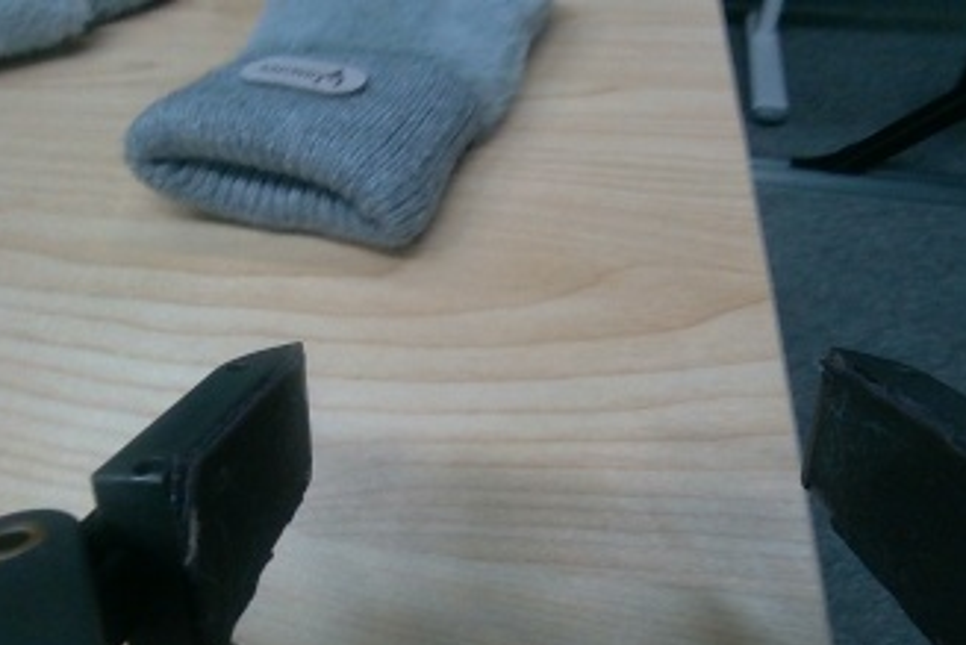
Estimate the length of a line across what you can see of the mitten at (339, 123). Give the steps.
Real size ≈ 10.4 cm
Edges: (134, 123), (496, 123)
Size in the image = 496 - 134 = 362 px
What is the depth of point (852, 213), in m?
1.076
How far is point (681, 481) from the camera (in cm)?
13.0
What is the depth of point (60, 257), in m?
0.179
